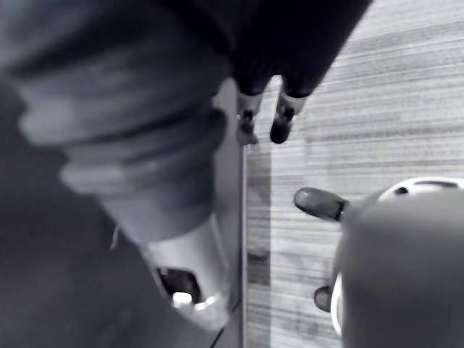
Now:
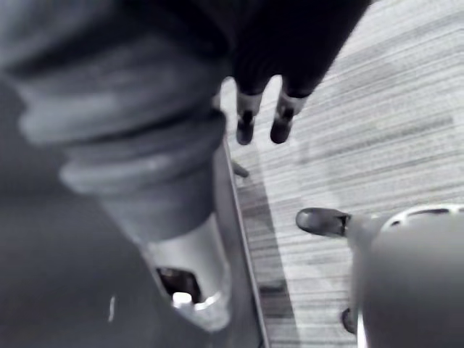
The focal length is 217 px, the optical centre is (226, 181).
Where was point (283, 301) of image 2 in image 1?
[263, 269]
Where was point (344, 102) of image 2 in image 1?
[374, 85]
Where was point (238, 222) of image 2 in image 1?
[242, 187]
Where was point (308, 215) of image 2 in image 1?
[307, 195]
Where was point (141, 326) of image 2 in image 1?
[143, 265]
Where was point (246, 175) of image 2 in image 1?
[254, 142]
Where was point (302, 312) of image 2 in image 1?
[279, 282]
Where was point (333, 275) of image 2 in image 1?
[317, 255]
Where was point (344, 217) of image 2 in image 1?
[342, 203]
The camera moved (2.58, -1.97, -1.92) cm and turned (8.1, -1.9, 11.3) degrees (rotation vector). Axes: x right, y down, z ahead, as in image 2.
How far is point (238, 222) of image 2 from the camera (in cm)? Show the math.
In image 1: (242, 187)
Lens distortion: small
With the camera's turn undone = (242, 187) rotated by (-8.1, 1.9, -11.3) degrees = (253, 214)
Disparity in x = 253 - 238 = 15 px
Pixels from centre = 253 - 226 = 27 px
Depth = (focal length * move right - pixels from centre * move ahead) / disparity = (217 * 2.58 - 27 * (-1.92)) / 15 = (559.86 - (-51.84)) / 15 = 611.7 / 15 = 40.8 cm
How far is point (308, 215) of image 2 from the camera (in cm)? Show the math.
In image 1: (307, 195)
Lens distortion: small
With the camera's turn undone = (307, 195) rotated by (-8.1, 1.9, -11.3) degrees = (321, 209)
Disparity in x = 321 - 308 = 13 px
Pixels from centre = 321 - 226 = 95 px
Depth = (focal length * move right - pixels from centre * move ahead) / disparity = (217 * 2.58 - 95 * (-1.92)) / 13 = (559.86 - (-182.4)) / 13 = 742.26 / 13 = 57.1 cm
